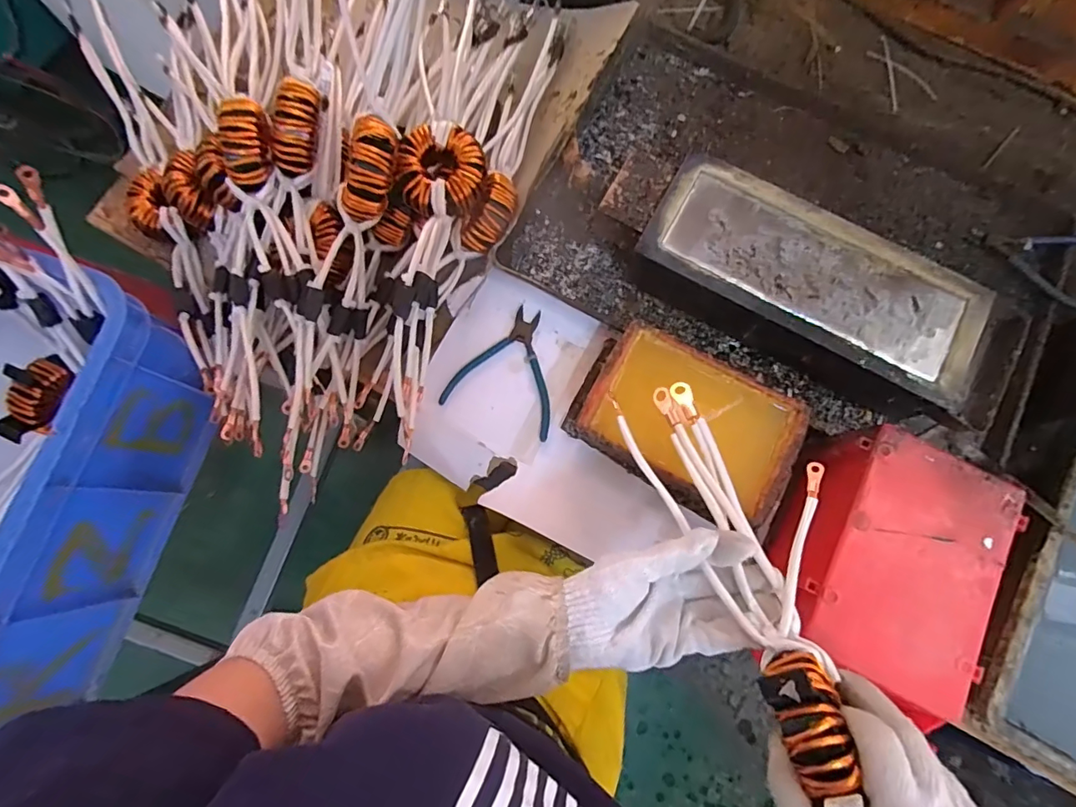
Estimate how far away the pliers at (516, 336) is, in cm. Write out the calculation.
Edges: (540, 310), (540, 442)
Real size across the view ≈ 14.9 cm
Apparent size = 442 - 310 = 132 px
Focal length ≈ 510 px
Depth = focal length × real size / apparent size = 510 × 14.9 / 132 = 57.6 cm
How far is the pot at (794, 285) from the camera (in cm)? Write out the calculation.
Edges: (663, 198), (978, 354)
Real size across the view ≈ 38.2 cm
Apparent size = √((978 - 663)² + (354 - 198)²) = 352 px
Depth = focal length × real size / apparent size = 510 × 38.2 / 352 = 55.3 cm
